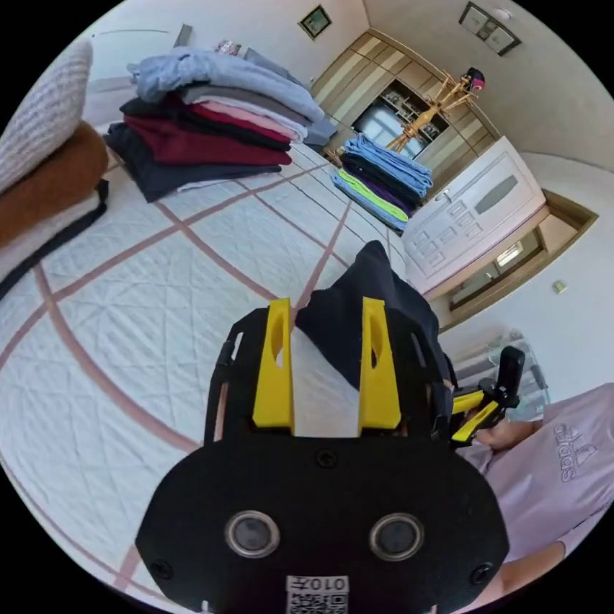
the spot at (297,221) camera depth: 45.5cm
the spot at (440,282) camera range: 260.9cm
Euclidean distance the spot at (331,367) to the spot at (214,336): 16.7cm
depth of the spot at (272,143): 37.4cm
front-most of the spot at (467,228), the spot at (214,336): the spot at (214,336)
distance camera to the spot at (296,255): 38.2cm
